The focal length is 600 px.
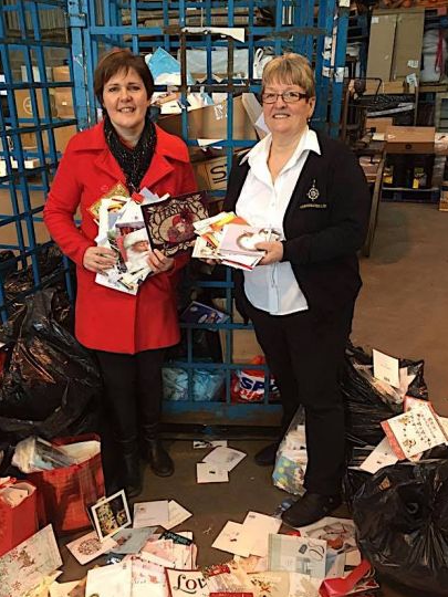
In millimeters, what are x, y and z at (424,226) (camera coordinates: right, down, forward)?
(1934, -699, 5856)

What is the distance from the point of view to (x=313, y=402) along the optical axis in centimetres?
193

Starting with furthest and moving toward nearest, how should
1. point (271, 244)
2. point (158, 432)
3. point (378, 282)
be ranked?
1. point (378, 282)
2. point (158, 432)
3. point (271, 244)

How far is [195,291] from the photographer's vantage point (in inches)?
94.5

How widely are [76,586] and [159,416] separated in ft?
2.33

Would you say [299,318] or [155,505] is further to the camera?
[155,505]

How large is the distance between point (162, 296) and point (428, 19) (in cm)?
764

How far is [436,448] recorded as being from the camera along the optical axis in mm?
1946

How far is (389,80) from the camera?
8075 mm

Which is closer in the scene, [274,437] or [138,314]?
[138,314]

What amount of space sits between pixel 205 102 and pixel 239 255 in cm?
84

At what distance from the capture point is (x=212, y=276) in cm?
238

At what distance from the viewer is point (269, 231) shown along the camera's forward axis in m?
1.72

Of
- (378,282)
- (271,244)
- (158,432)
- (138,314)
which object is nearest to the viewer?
(271,244)

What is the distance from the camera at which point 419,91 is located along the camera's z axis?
8.14 meters

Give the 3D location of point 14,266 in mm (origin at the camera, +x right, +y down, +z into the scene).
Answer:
(-837, -126, 2422)

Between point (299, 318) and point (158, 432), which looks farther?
point (158, 432)

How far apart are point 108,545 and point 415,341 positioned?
2.19m

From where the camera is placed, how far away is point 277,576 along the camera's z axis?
1.81 m

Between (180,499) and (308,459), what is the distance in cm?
50

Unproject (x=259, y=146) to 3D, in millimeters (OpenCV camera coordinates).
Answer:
(106, -454, 1814)

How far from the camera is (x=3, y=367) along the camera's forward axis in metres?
2.15

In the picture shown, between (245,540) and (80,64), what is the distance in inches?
67.5
